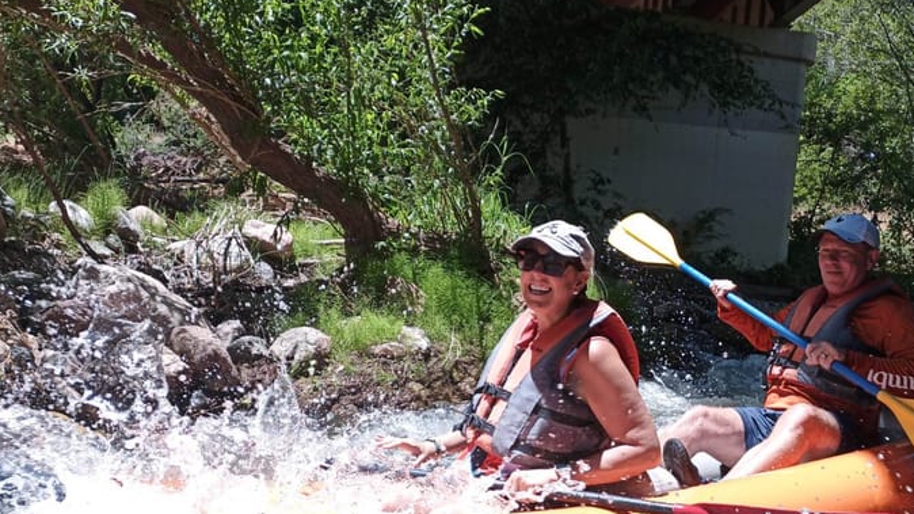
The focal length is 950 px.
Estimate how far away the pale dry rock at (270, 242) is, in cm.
608.6
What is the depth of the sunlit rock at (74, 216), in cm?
577.7
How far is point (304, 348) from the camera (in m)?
5.035
